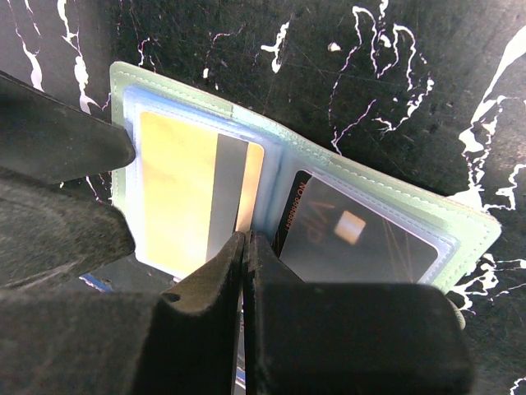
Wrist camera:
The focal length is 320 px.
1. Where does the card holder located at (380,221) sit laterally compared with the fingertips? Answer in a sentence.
The side offset from the fingertips to the card holder located at (380,221) works out to 5.0 centimetres right.
